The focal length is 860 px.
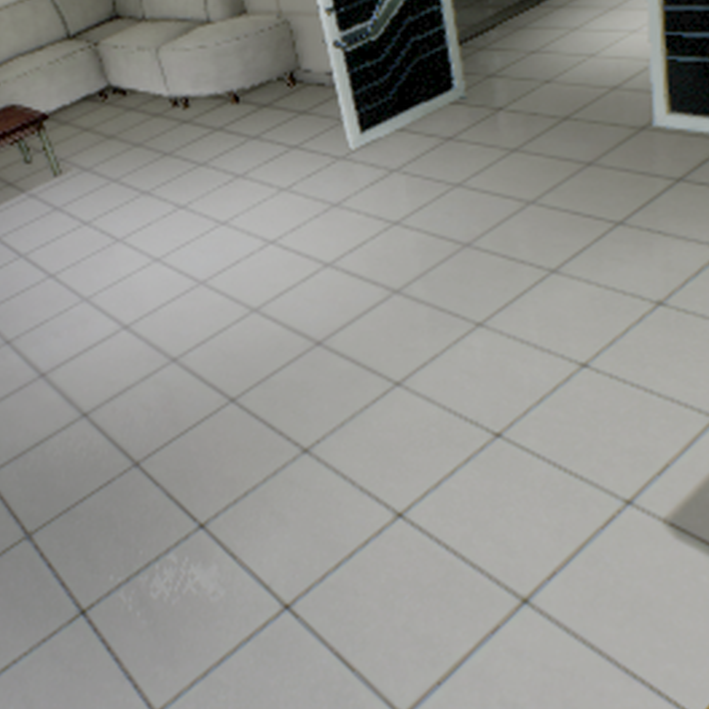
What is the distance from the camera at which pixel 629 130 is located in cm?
521

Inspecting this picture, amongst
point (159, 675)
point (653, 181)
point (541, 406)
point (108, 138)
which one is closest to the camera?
point (159, 675)

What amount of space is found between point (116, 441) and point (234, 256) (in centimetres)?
154

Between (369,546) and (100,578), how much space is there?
37.2 inches

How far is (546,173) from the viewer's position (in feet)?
16.3

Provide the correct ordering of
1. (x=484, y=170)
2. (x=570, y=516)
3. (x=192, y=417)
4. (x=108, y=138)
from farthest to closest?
(x=108, y=138)
(x=484, y=170)
(x=192, y=417)
(x=570, y=516)

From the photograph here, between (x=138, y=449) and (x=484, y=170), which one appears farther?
(x=484, y=170)

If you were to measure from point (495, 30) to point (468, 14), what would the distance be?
2.33 feet

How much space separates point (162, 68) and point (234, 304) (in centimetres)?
368

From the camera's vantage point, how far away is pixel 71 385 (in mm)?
4083

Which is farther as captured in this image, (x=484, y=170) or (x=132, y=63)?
(x=132, y=63)

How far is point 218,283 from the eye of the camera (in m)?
4.63

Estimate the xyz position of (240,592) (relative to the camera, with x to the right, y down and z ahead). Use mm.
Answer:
(-396, 754, 2945)

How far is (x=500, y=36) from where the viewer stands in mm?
7151

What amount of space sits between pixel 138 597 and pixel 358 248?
90.7 inches

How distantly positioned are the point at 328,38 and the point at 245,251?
5.10ft

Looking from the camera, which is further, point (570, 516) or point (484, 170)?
point (484, 170)

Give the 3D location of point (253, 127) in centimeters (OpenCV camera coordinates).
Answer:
(-80, -180, 657)

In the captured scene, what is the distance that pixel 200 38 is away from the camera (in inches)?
269

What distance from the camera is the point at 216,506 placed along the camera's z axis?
327cm

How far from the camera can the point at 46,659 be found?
284cm

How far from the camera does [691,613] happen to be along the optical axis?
2680mm

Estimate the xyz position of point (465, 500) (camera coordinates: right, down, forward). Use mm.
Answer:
(340, 462, 3119)
